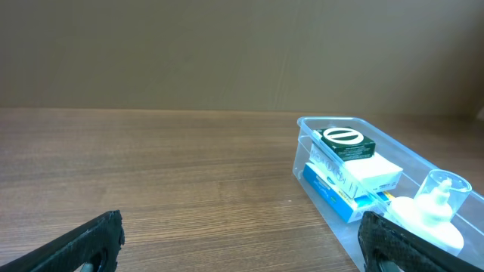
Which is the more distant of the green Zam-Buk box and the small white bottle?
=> The green Zam-Buk box
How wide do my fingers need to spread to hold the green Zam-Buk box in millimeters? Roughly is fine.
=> 69 millimetres
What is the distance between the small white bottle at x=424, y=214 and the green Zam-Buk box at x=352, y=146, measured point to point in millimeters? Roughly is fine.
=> 135 millimetres
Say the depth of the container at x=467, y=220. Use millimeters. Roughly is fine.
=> 270 millimetres
